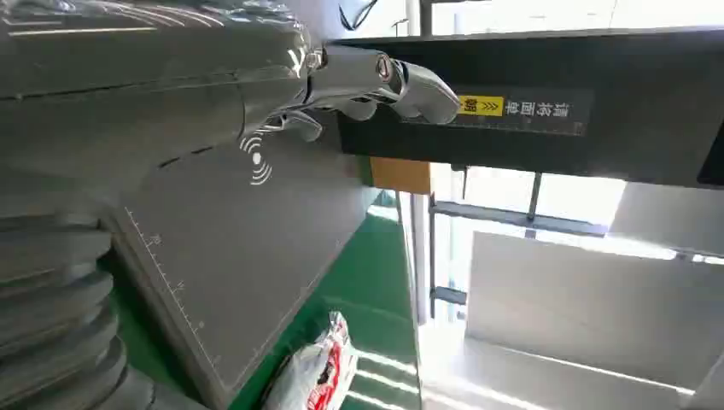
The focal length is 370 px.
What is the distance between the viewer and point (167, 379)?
31.4 cm

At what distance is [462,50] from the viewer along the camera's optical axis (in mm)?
398

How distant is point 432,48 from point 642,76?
20.6cm

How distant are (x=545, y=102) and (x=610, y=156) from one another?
0.293 ft

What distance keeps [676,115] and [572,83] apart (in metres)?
0.10

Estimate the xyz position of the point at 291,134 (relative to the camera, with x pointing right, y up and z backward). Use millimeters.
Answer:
(-90, 85, -429)

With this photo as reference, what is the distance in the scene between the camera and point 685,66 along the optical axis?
1.055 ft

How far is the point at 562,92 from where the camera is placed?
0.37 meters

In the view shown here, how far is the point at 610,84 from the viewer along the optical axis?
352 mm

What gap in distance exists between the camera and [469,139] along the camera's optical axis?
44.3 cm

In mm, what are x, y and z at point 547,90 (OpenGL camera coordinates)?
(187, 121, -379)

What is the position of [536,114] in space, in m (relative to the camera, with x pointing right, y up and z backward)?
(0.182, 0.100, -0.394)

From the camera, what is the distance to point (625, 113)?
1.173 feet

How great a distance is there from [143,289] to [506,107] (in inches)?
15.32

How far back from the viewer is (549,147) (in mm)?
404

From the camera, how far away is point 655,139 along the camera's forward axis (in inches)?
14.07

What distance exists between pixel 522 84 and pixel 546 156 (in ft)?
0.28
